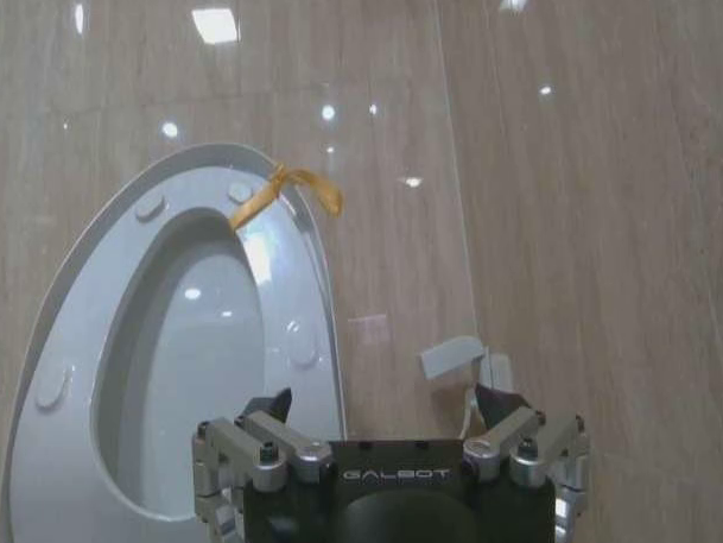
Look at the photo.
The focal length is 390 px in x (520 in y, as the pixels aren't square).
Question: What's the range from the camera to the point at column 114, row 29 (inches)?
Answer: 36 in.

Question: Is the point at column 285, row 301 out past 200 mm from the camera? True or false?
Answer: True.

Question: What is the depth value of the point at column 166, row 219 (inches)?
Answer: 22 in.

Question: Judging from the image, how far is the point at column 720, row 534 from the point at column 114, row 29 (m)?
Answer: 1.21 m.

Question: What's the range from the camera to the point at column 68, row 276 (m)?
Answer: 0.53 m.

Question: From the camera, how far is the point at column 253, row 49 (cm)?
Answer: 92 cm.

